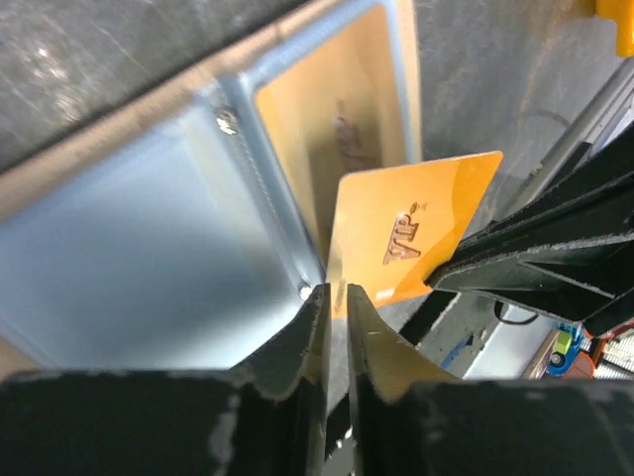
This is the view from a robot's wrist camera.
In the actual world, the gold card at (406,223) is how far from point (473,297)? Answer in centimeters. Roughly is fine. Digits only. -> 20
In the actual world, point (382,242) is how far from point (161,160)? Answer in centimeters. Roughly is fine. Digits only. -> 8
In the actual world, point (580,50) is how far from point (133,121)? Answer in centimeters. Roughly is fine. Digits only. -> 35
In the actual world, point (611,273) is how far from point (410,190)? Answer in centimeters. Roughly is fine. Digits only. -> 11
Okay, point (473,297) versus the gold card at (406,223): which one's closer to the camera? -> gold card at (406,223)
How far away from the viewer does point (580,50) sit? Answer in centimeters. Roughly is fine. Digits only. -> 31
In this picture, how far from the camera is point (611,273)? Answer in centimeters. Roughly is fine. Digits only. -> 18
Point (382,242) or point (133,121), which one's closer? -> point (133,121)
